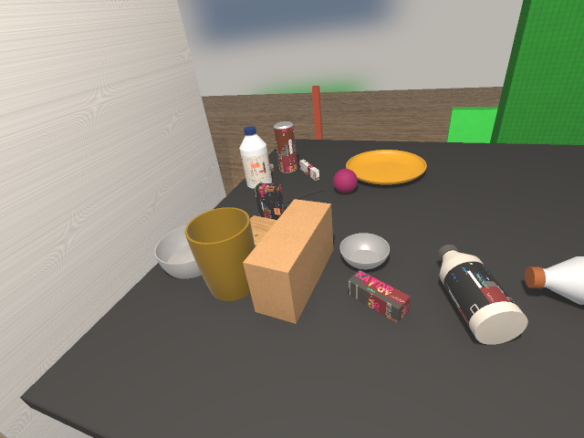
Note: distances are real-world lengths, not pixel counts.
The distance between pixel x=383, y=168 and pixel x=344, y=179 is 18.0 cm.
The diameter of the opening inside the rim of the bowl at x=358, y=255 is 8.2 cm.
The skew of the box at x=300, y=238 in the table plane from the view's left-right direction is 66°.
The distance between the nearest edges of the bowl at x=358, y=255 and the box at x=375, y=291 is 1.7 cm.
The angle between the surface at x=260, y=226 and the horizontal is 0°.
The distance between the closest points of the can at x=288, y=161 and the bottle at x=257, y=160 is 4.1 cm.
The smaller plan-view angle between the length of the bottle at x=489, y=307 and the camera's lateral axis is 88°.
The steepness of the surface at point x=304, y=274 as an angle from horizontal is 90°.
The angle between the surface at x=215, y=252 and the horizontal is 89°.
